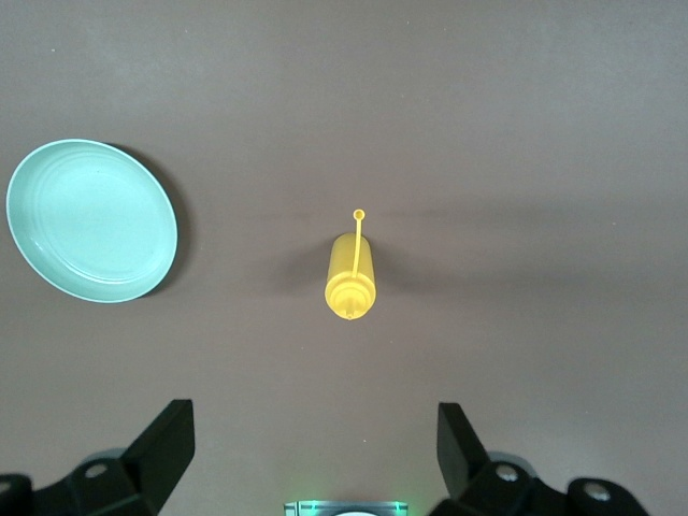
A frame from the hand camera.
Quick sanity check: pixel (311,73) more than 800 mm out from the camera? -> No
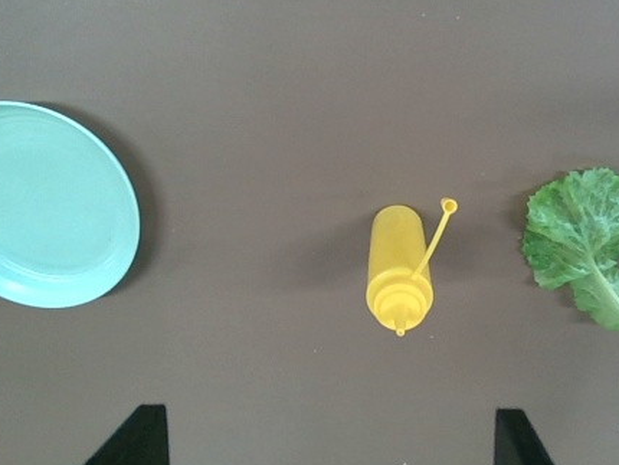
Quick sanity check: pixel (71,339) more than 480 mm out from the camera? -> Yes
